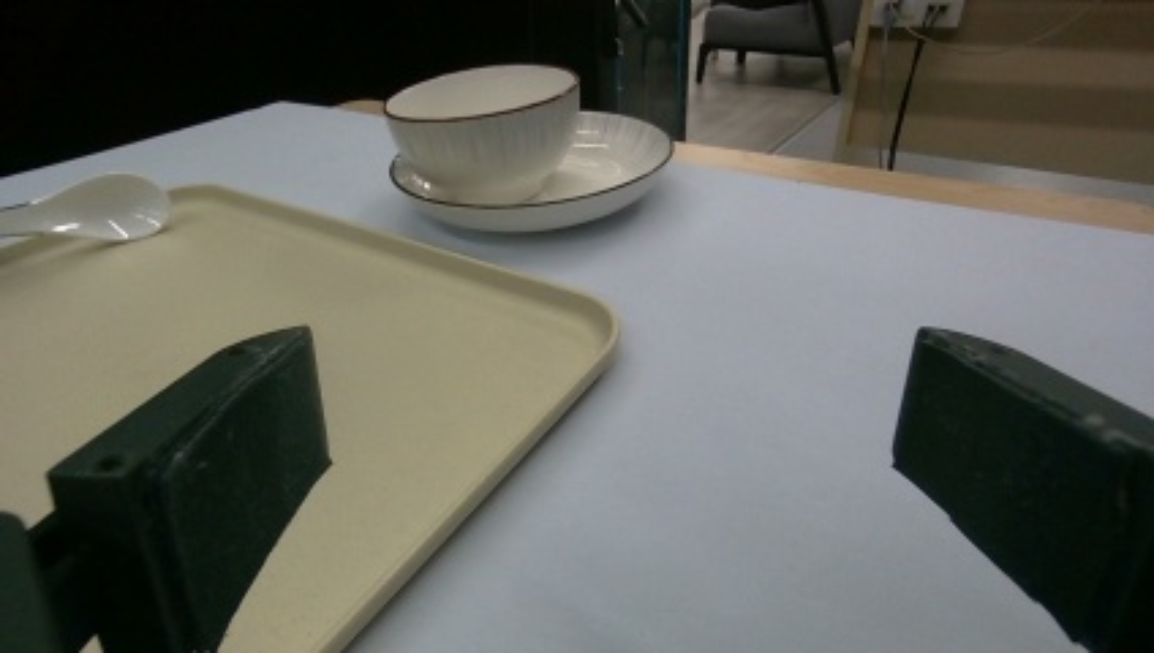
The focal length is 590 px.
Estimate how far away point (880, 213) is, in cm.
34.6
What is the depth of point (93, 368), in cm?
27.1
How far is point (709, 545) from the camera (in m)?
0.17
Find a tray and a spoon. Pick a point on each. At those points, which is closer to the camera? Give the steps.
Tray: pixel (450, 292), depth ≈ 29.9 cm
Spoon: pixel (93, 205), depth ≈ 37.0 cm
Compare the depths: 29.9 < 37.0
Answer: tray
